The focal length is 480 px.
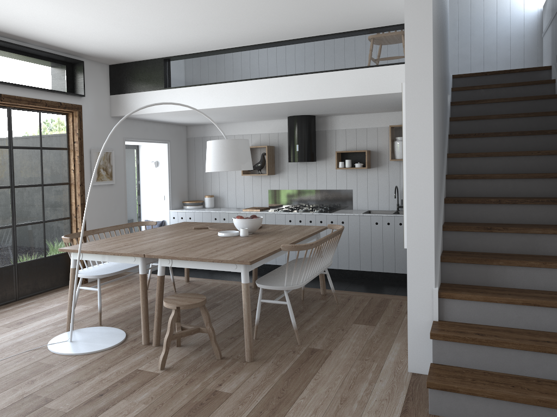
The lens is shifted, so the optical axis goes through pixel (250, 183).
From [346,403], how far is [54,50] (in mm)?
4918

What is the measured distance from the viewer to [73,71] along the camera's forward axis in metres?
6.04

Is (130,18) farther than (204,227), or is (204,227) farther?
(204,227)

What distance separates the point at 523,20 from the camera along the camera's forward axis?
20.0 ft

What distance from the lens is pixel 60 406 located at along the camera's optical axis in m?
2.92

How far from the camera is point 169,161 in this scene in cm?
776

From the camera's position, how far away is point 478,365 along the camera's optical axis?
286cm

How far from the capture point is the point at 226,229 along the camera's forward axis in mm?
5091

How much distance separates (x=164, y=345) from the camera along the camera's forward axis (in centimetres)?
345

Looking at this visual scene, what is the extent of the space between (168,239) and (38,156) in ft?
7.05

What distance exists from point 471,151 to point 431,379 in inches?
101

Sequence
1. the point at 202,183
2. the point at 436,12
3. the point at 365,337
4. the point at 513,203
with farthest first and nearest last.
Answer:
1. the point at 202,183
2. the point at 365,337
3. the point at 513,203
4. the point at 436,12

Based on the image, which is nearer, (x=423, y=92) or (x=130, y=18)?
(x=423, y=92)

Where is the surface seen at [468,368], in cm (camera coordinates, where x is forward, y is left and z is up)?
(289, -131, -112)

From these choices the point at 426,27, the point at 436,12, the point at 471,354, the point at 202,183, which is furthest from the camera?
the point at 202,183

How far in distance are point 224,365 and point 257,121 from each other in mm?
4816

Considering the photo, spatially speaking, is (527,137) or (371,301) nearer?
(527,137)

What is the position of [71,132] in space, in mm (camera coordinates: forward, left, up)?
(5991, 2236, 632)

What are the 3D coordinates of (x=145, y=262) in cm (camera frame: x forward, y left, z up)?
(396, 86, -66)

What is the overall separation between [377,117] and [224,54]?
96.9 inches

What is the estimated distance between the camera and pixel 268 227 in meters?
5.28

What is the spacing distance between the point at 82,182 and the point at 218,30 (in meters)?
2.60

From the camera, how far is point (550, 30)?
5.44 m
